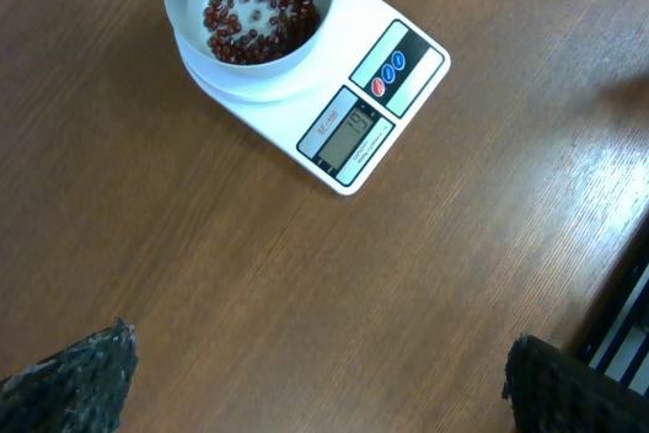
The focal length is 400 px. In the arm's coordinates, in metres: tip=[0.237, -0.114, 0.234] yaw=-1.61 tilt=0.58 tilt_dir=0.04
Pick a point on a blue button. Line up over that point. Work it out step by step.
Blue button: pixel (398, 59)
Spot straight below the gripper: (340, 286)
Gap right in the image ≈ 0.049 m
Gap up in the image ≈ 0.191 m
Image right, in the arm's axes = (cos(yaw), sin(yaw)) = (cos(-1.61), sin(-1.61)) = (-0.039, -0.999)
Image up, in the arm's axes = (-sin(yaw), cos(yaw)) = (0.999, -0.039)
Move = gap right * image right + gap up * image up = 0.049 * (-0.039, -0.999) + 0.191 * (0.999, -0.039) = (0.189, -0.056) m
Goal = tip + move = (0.237, -0.114) + (0.189, -0.056) = (0.426, -0.170) m
Distance to move = sqrt(0.189^2 + (-0.056)^2) = 0.197 m
Lined up before the move (within 0.02 m)? 0.197 >= 0.02, so no
